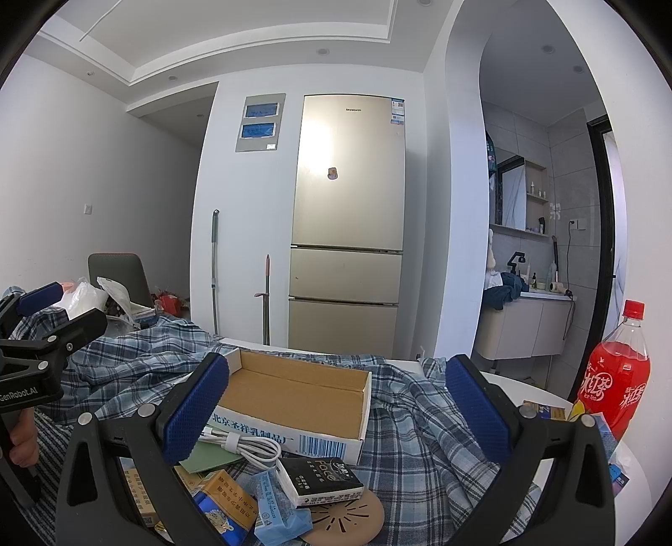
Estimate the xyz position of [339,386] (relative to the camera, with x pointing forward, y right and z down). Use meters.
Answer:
(0.407, 0.007, 0.177)

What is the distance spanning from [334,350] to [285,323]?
2.093ft

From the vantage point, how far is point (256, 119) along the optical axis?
5.321ft

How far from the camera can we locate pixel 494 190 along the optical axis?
1625 mm

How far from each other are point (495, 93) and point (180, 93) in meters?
2.845

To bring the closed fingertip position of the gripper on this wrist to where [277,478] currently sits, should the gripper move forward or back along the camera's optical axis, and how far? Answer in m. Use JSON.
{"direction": "forward", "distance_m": 0.038}

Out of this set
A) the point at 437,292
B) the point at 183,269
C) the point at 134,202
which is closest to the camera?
the point at 437,292

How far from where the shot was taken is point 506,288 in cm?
118.7

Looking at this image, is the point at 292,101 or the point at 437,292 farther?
the point at 292,101

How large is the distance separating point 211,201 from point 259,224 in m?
0.453

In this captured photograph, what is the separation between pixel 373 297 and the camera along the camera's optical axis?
120.8 cm

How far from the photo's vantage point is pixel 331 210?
1.177 metres

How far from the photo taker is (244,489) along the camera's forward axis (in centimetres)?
17.8

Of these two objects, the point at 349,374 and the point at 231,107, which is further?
the point at 231,107

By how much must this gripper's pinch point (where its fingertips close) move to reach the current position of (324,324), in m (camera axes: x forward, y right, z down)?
(1.108, -0.054, 0.176)

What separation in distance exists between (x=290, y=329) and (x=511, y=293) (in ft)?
3.934

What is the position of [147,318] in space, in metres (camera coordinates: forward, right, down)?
(0.556, -0.506, 0.103)

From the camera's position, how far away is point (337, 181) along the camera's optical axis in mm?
1159

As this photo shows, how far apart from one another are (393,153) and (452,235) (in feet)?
1.684

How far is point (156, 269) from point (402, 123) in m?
3.143

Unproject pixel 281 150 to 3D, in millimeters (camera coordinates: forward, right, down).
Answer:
(1646, -380, -927)

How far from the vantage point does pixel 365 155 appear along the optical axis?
1136mm

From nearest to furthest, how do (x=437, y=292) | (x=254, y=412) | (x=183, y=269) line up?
(x=254, y=412) < (x=437, y=292) < (x=183, y=269)

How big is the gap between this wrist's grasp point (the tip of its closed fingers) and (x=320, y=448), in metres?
0.177

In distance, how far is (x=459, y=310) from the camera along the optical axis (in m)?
1.268

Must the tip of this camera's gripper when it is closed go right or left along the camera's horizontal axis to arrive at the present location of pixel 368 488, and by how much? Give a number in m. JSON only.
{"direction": "right", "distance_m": 0.033}

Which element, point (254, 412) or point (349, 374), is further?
point (349, 374)
